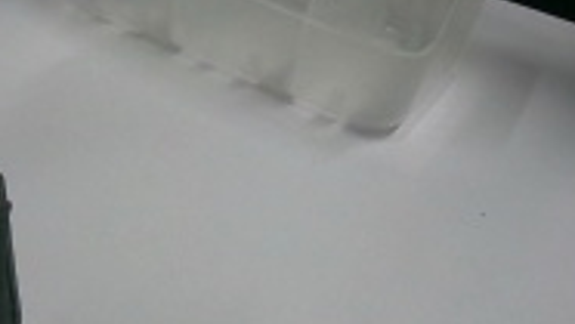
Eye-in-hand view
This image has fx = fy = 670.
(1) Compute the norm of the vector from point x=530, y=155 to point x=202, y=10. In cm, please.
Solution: about 19.2 centimeters
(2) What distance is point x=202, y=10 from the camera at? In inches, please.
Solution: about 13.9 inches
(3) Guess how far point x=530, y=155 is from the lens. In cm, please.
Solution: about 36.5 centimeters
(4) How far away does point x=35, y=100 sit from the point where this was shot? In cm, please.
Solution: about 31.9 centimeters
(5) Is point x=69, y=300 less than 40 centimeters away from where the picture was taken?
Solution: yep
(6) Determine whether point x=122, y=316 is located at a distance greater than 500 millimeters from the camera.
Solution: nope
